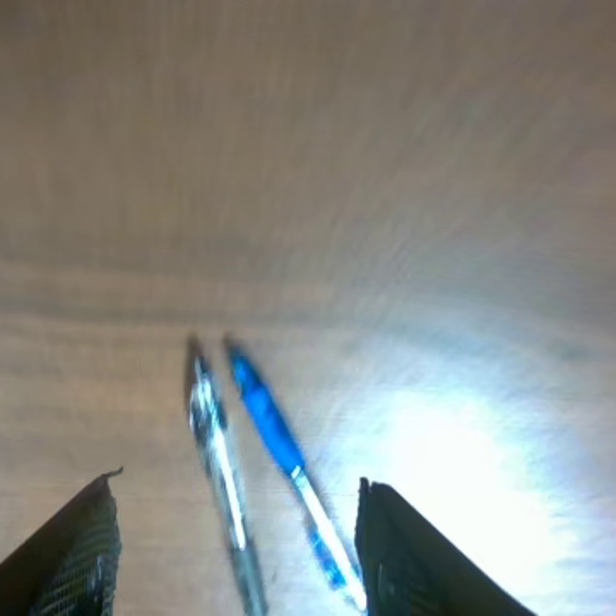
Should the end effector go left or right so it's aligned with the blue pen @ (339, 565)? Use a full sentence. Relative to the gripper, the blue pen @ (339, 565) is on the right.
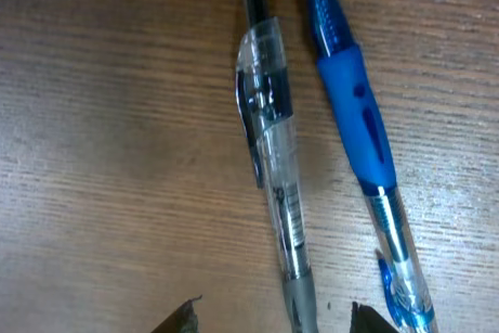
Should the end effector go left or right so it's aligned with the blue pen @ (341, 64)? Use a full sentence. Relative to the gripper, the blue pen @ (341, 64) is on the right.
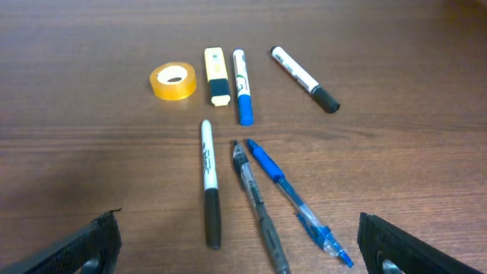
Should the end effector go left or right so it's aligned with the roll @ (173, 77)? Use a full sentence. Relative to the gripper, the roll @ (173, 77) is on the left.
